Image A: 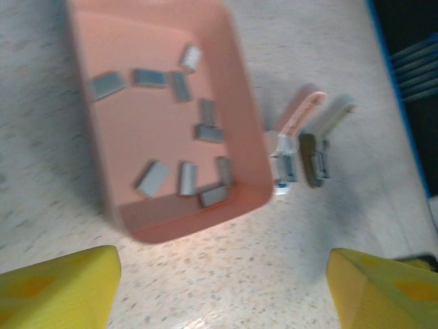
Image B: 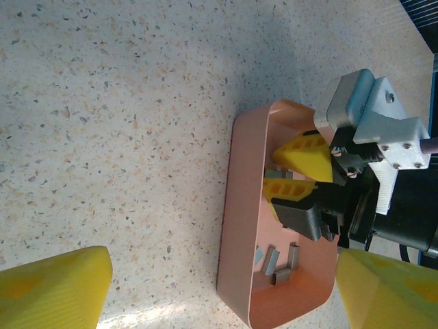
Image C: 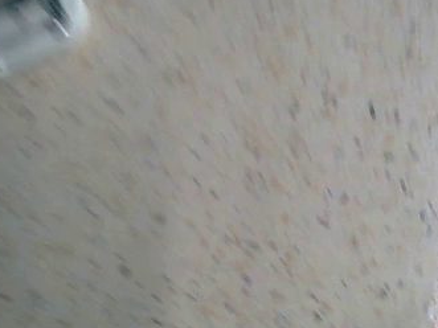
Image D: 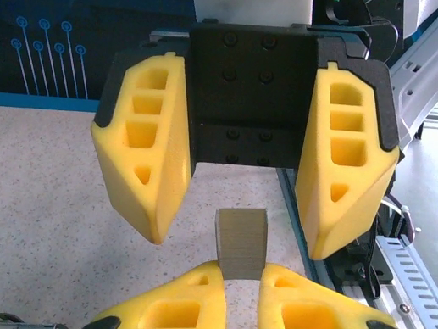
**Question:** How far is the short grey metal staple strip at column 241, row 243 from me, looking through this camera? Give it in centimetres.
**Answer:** Roughly 8.4 cm.

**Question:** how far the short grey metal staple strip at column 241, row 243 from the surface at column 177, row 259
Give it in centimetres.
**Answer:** Roughly 29.5 cm.

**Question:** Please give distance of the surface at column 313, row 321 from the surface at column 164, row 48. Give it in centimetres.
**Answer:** Roughly 10.4 cm.

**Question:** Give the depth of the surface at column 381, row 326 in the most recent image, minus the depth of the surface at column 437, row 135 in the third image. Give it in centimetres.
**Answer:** -13.2 cm.

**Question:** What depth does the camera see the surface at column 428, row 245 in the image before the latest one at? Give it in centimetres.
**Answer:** Roughly 19.0 cm.

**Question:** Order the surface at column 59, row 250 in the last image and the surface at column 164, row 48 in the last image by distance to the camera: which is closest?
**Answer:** The surface at column 164, row 48 in the last image.

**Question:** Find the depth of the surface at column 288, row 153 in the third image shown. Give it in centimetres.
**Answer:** Roughly 19.3 cm.

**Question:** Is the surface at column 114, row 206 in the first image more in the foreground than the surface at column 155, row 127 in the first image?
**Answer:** Yes.

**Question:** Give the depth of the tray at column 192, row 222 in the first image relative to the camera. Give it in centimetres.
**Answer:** Roughly 18.9 cm.

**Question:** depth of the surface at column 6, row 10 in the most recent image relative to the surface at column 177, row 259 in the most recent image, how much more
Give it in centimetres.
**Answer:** Roughly 21.0 cm.

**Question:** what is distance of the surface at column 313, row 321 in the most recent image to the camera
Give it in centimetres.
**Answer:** Roughly 7.0 cm.

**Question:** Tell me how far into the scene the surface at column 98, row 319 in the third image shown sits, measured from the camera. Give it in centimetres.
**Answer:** Roughly 19.6 cm.

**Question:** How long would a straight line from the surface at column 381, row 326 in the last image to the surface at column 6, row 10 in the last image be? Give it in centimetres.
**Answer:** Roughly 70.7 cm.

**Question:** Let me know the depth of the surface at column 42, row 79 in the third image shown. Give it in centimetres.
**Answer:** Roughly 19.8 cm.

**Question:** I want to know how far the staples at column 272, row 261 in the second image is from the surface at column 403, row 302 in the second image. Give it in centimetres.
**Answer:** Roughly 21.2 cm.

